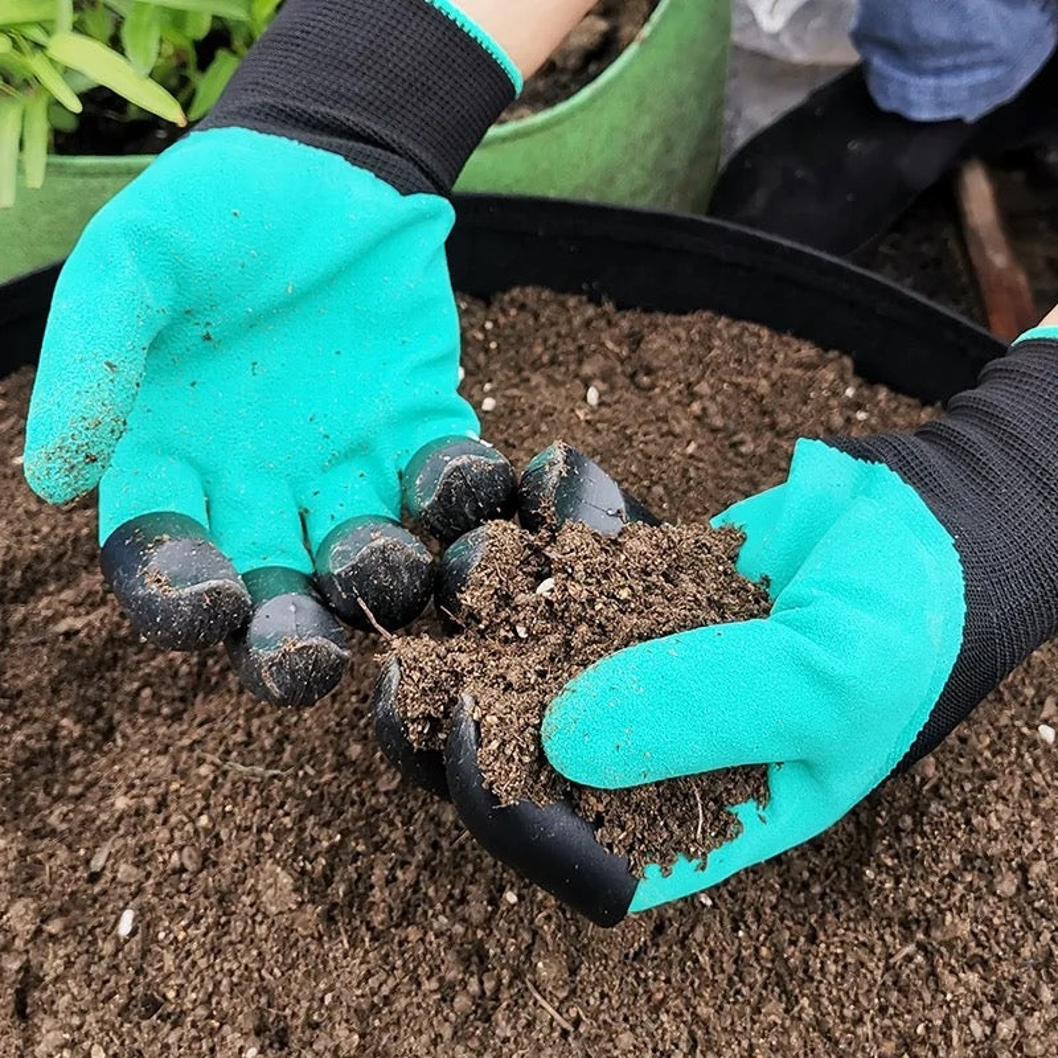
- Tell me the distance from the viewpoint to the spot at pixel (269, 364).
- 472 mm.
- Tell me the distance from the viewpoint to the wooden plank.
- 706 mm.
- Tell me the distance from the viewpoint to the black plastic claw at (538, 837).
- 393 mm.
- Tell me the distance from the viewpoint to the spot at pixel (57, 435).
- 410 mm.
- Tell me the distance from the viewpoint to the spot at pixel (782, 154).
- 698 mm.
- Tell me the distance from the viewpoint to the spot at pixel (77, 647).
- 508 mm.
